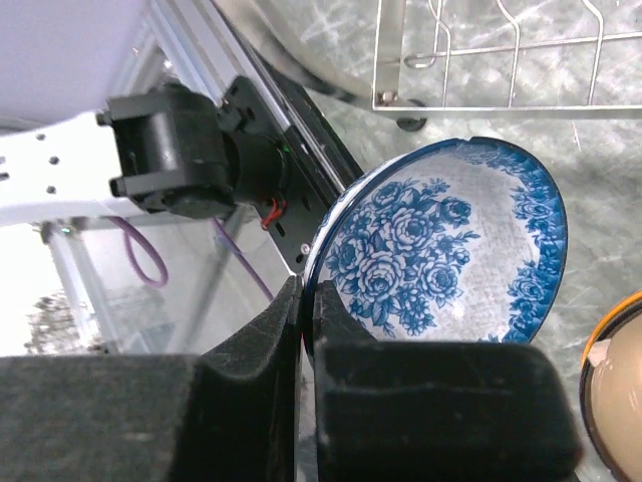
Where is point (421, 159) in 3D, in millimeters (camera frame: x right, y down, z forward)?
(34, -28, 142)

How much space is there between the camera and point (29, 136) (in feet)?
0.793

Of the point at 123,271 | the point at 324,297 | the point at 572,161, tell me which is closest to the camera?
the point at 324,297

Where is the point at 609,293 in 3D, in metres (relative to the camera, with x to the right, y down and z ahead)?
(0.170, 0.034, 0.236)

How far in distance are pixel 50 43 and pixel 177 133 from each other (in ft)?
1.139

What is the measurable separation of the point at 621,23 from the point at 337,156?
213 mm

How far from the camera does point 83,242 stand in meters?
0.677

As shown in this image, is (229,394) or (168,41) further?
(168,41)

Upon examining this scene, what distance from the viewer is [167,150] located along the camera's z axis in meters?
0.253

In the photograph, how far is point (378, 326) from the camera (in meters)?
0.169

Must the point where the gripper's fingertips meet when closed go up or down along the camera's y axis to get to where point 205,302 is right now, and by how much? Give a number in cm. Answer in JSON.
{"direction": "down", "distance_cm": 6.3}

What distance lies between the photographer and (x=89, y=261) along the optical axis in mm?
668

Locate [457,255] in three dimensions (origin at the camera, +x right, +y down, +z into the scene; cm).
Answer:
(5.7, 0.8, 17.2)

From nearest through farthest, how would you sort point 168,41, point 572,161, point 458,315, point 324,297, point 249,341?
1. point 249,341
2. point 324,297
3. point 458,315
4. point 572,161
5. point 168,41

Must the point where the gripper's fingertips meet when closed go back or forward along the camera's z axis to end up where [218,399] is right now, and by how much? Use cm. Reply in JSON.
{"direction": "back", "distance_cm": 11.0}

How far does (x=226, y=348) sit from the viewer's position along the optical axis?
0.272ft

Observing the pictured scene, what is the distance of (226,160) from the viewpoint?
277 mm

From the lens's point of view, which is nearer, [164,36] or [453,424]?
[453,424]

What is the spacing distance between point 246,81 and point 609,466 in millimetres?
394

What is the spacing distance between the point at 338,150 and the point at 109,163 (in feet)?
0.602

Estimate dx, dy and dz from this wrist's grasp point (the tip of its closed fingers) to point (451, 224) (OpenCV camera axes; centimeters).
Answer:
(5.5, -2.3, 1.8)

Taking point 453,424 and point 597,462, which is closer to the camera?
point 453,424

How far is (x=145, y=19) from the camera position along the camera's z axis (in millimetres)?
484

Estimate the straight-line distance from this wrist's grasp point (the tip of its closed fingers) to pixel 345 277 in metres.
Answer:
0.013

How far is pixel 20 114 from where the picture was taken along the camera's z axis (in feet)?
1.684

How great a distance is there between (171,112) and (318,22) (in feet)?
0.549

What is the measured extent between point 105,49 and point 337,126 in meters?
0.365
